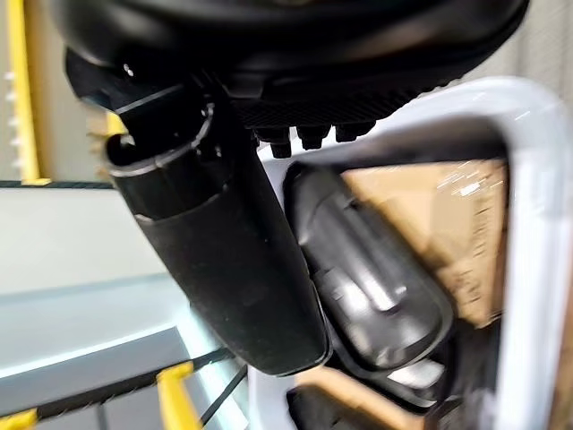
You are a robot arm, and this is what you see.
<question>Along the viewing direction, how far away is the point at (x=401, y=334) in cm? Format: JSON</question>
<answer>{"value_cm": 27.3}</answer>
<question>Tell me the distance from the camera to the point at (x=243, y=269). Answer in cm. Format: JSON</question>
<answer>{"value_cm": 7.5}</answer>
<question>What's the depth of the point at (x=473, y=212) in this frame in cm? Format: JSON</question>
<answer>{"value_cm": 24.9}</answer>
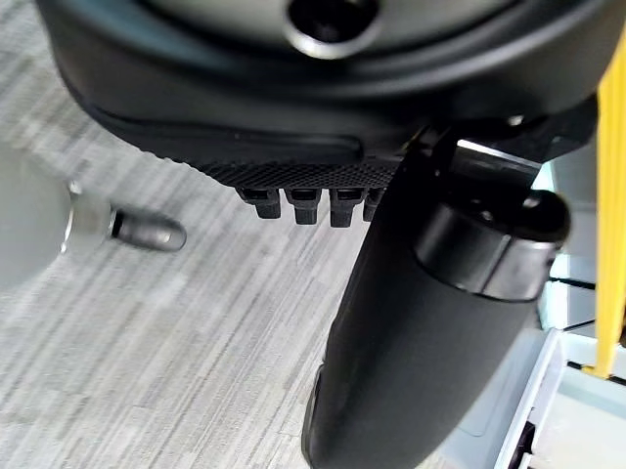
<question>Along the viewing direction, how far away is the point at (x=120, y=343) in cm? Format: JSON</question>
<answer>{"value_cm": 57.4}</answer>
<question>Tell me the distance from the camera to the point at (x=247, y=334). Answer in cm. Format: JSON</question>
<answer>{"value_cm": 75.5}</answer>
<question>What's the depth of the point at (x=402, y=373) in this frame in cm? Format: JSON</question>
<answer>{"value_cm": 7.1}</answer>
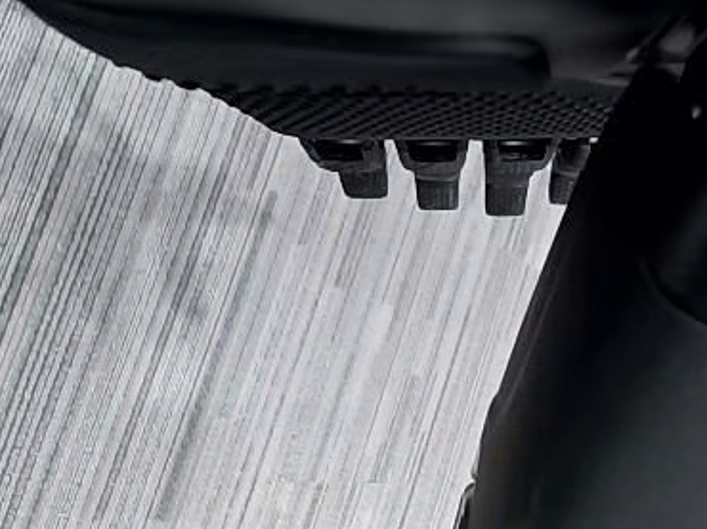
<question>Along the viewing direction, how far away is the point at (x=677, y=319) in cm? Format: JSON</question>
<answer>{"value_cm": 5.4}</answer>
<question>Tell me the distance from the camera to the point at (x=113, y=367). Answer in cm. Format: JSON</question>
<answer>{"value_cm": 69.8}</answer>
<question>What's the depth of the point at (x=295, y=522) in this frame in cm? Format: JSON</question>
<answer>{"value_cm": 90.1}</answer>
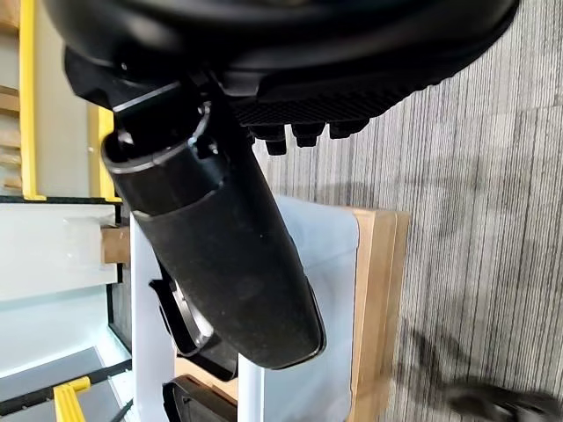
<question>Along the viewing direction, how far away is the point at (x=486, y=154) in cm? Format: JSON</question>
<answer>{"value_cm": 52.7}</answer>
<question>Tell me the distance from the camera to the point at (x=422, y=407). Answer in cm. Format: JSON</question>
<answer>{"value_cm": 60.8}</answer>
<question>What's the depth of the point at (x=260, y=15) in this frame in cm? Format: JSON</question>
<answer>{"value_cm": 4.4}</answer>
